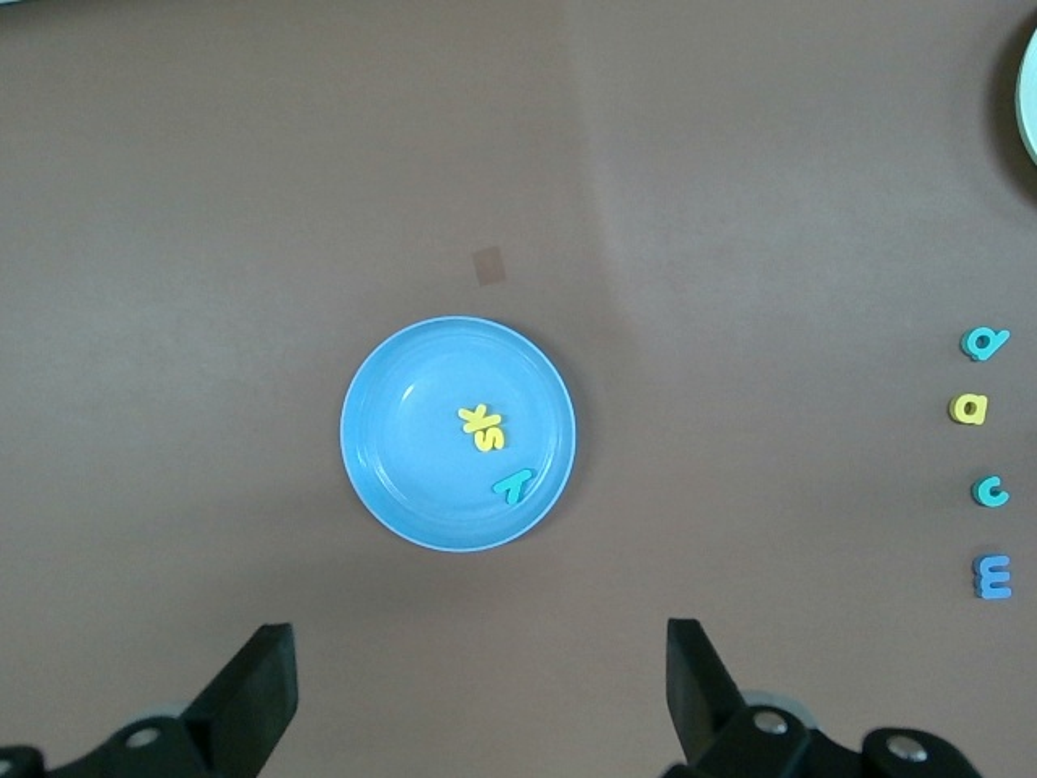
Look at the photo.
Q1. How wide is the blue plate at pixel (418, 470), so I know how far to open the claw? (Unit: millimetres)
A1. 197

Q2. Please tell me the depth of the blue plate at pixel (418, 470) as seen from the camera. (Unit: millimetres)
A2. 548

